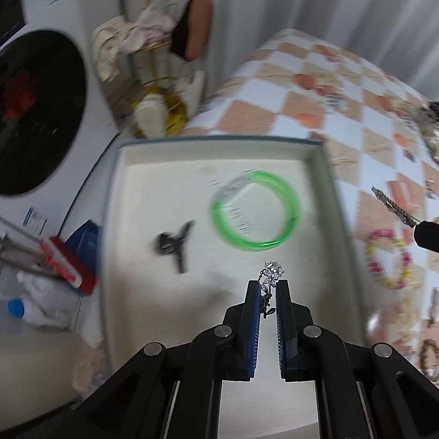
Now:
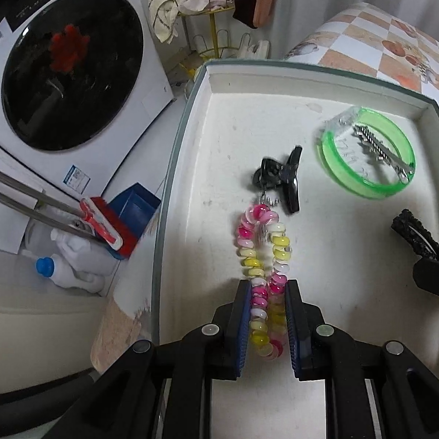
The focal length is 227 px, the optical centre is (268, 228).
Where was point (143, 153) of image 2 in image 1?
[92, 190]
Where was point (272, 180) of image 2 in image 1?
[168, 248]
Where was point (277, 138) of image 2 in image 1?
[179, 205]
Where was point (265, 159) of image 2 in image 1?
[160, 235]
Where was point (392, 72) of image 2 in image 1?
[294, 111]
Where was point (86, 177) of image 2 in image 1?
[43, 218]
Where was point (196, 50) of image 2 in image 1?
[139, 80]
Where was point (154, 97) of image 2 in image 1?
[100, 134]
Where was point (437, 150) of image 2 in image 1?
[324, 189]
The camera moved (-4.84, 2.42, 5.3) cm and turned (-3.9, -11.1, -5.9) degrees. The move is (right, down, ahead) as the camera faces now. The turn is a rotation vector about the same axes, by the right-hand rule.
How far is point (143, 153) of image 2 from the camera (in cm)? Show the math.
In image 1: (92, 190)
Lens distortion: too large to triangulate
Depth ≈ 78.4 cm
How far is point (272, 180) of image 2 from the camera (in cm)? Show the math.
In image 1: (168, 248)
Lens distortion: too large to triangulate
Depth ≈ 13.3 cm
